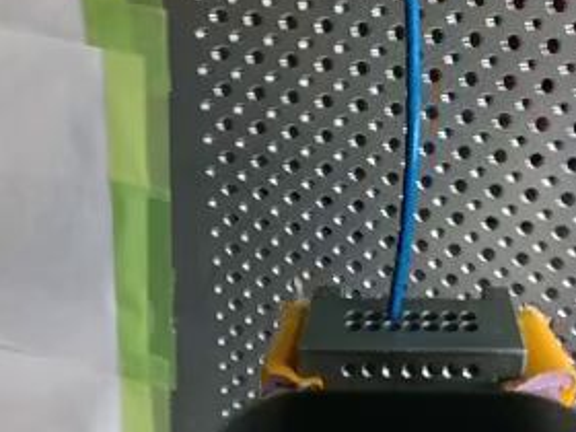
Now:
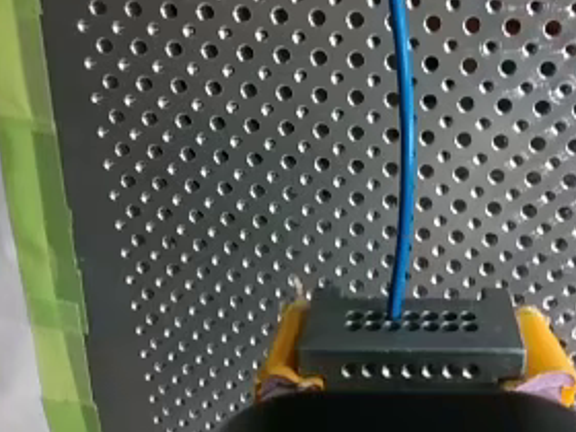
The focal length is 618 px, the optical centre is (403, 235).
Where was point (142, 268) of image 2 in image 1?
[235, 329]
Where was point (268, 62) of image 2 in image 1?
[379, 148]
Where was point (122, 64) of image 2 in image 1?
[241, 142]
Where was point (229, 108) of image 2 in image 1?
[337, 187]
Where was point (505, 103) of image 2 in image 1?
out of view
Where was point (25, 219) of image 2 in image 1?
[129, 277]
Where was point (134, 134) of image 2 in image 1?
[244, 206]
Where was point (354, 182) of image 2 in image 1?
[450, 261]
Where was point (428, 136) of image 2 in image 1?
[526, 223]
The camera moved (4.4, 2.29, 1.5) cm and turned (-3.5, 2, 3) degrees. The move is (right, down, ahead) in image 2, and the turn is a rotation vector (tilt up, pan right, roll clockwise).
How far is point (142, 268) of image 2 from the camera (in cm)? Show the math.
Match in image 1: (235, 329)
Lens distortion: small
With the camera's turn undone = (235, 329) rotated by (3.5, -2, -3) degrees = (217, 301)
Shift in x = 217 - 142 = 75 px
Pixels from centre = 217 - 403 = -186 px
Depth = (focal length * move right - pixels from centre * move ahead) / shift = (618 * 4.4 - (-186) * 1.5) / 75 = (2719.2 - (-279)) / 75 = 2998.2 / 75 = 40.0 cm
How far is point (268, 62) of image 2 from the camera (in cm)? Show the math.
Match in image 1: (379, 148)
Lens distortion: small
With the camera's turn undone = (379, 148) rotated by (3.5, -2, -3) degrees = (351, 111)
Shift in x = 351 - 268 = 83 px
Pixels from centre = 351 - 403 = -52 px
Depth = (focal length * move right - pixels from centre * move ahead) / shift = (618 * 4.4 - (-52) * 1.5) / 83 = (2719.2 - (-78)) / 83 = 2797.2 / 83 = 33.7 cm
